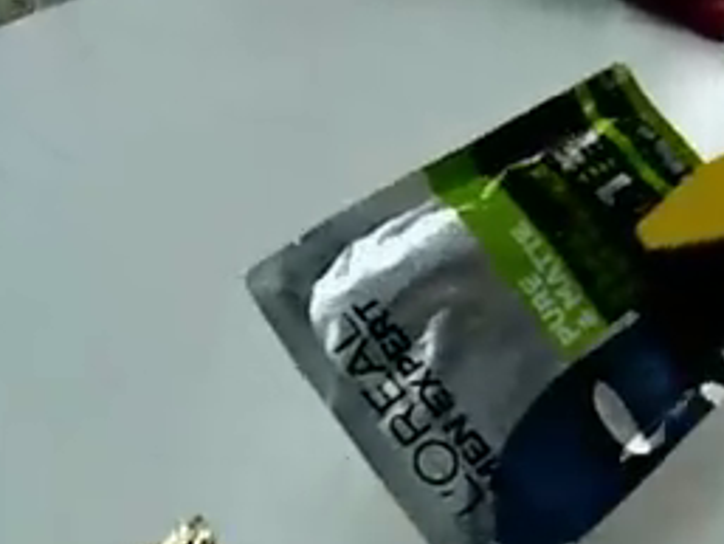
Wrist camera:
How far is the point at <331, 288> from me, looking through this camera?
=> I'd estimate 16.6 centimeters.
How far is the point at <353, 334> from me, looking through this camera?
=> I'd estimate 16.2 centimeters.
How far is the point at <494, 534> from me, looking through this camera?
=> I'd estimate 14.2 centimeters.
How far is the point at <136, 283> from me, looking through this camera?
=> I'd estimate 27.6 centimeters.
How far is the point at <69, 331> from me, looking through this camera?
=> I'd estimate 25.1 centimeters.
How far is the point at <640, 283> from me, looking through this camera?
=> I'd estimate 16.6 centimeters.
